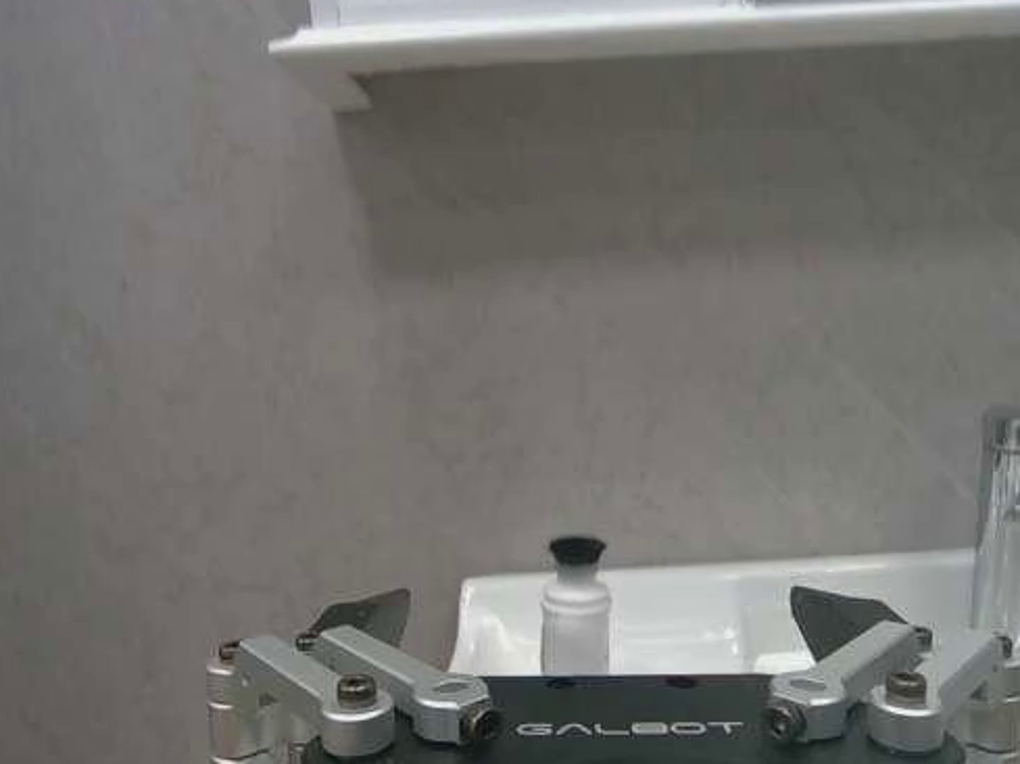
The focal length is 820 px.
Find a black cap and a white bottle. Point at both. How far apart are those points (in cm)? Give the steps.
Black cap: at (568, 550), depth ~ 45.5 cm
White bottle: at (578, 602), depth ~ 44.7 cm
Offset in the image plane ~ 2.8 cm
Depth offset = 45.5 - 44.7 = 0.8 cm
Distance = sqrt(offset in the image plane**2 + depth offset**2) = sqrt(2.8**2 + 0.8**2) = 2.9 cm
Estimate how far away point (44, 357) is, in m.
0.635
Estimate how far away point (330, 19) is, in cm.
50.6
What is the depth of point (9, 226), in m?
0.622
